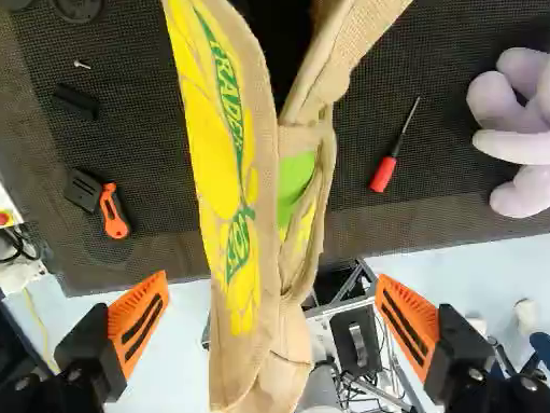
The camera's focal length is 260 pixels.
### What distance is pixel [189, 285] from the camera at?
1286 millimeters

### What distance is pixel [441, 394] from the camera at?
107 millimeters

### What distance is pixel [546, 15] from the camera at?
414 millimeters

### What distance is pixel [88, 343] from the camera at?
110 millimeters

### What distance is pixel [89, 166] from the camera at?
440 millimeters

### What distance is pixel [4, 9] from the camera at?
356 millimeters

